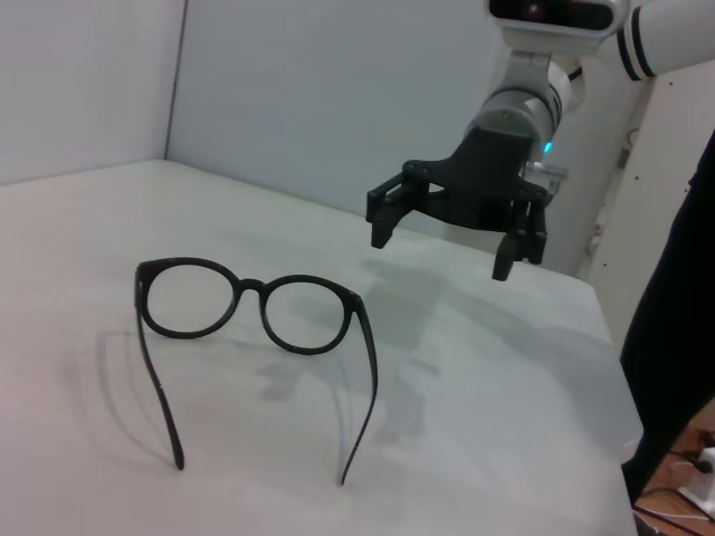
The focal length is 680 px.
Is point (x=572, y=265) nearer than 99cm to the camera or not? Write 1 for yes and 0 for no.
0
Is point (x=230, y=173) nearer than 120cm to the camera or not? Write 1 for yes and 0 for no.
1
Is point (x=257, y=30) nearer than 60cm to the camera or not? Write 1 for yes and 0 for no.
0
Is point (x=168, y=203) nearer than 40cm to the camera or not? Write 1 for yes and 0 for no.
0
